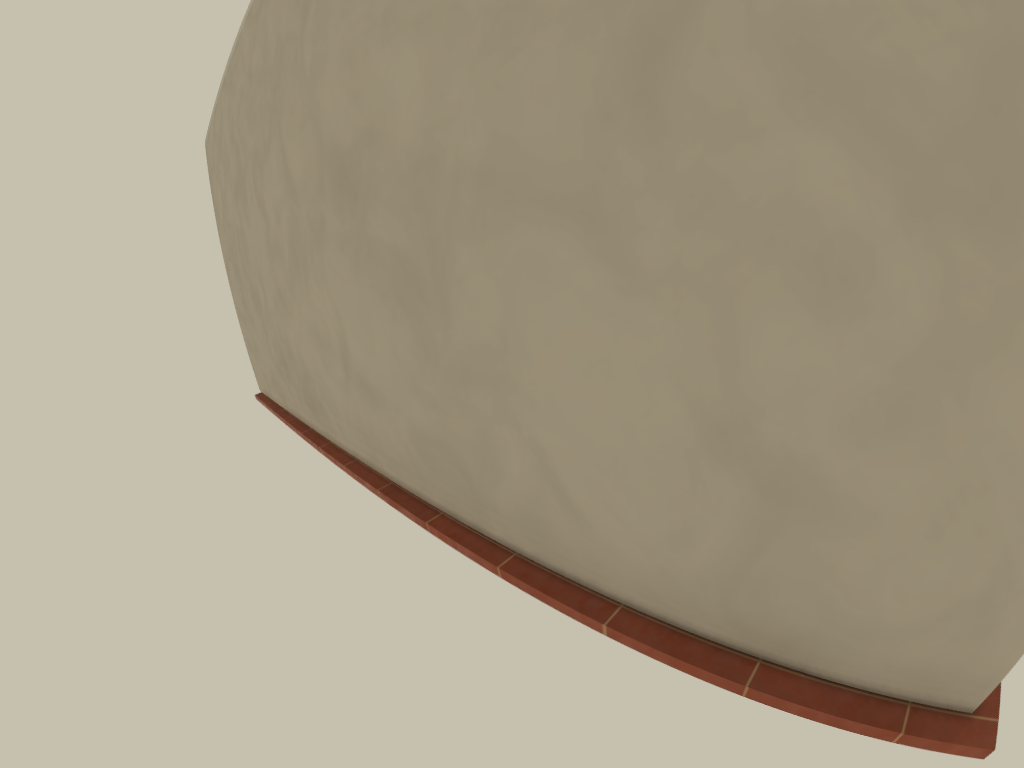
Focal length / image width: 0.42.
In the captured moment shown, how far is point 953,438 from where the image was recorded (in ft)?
1.272

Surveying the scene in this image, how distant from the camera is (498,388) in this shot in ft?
3.650

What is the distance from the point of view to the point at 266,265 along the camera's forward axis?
2436mm

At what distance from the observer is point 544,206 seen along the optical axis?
2.618 ft

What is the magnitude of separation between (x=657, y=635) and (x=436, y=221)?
3.982ft

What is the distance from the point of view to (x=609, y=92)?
0.602 meters

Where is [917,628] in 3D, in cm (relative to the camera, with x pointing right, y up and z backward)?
(77.4, -46.7, -46.1)

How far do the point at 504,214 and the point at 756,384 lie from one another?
60.9 cm

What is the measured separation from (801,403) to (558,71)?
714 mm

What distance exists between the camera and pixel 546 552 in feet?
4.060

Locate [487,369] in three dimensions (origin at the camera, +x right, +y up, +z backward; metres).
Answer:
(-0.064, 0.038, -1.117)

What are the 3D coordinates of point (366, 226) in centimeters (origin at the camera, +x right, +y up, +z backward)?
(-48.5, 52.5, -131.6)

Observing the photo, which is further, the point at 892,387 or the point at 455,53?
the point at 455,53

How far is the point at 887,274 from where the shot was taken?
0.413m

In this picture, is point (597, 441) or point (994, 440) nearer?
point (994, 440)

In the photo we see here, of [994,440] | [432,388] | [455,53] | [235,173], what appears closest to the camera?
[994,440]

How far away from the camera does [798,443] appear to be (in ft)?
1.950

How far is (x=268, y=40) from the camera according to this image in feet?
4.871

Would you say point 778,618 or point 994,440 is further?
point 778,618

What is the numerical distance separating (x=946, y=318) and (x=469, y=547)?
1452 millimetres

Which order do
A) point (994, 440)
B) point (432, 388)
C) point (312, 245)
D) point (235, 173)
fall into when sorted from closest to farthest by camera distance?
point (994, 440) < point (432, 388) < point (312, 245) < point (235, 173)

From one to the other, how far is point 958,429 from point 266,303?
3.438m

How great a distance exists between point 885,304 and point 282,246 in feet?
8.197
